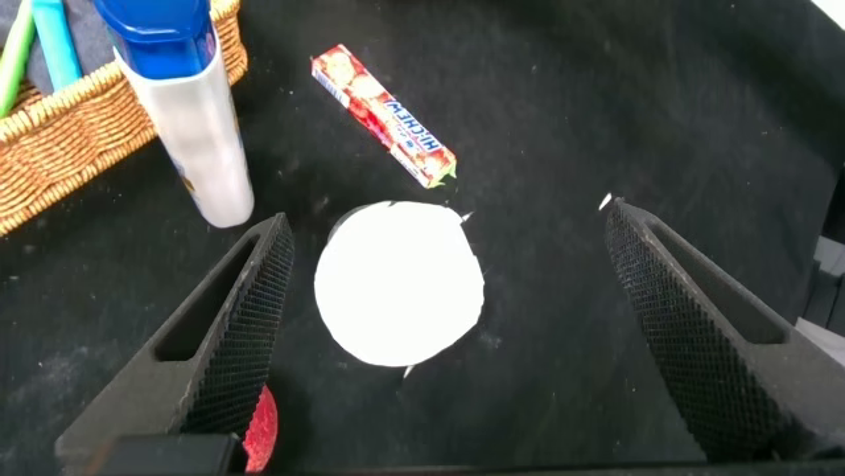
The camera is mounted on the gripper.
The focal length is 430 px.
Give me the depth of the dish. (in centimetres) Digits only.
26.1
To pick up the dish, how wide is it across? (in centimetres) Digits only.
10.3
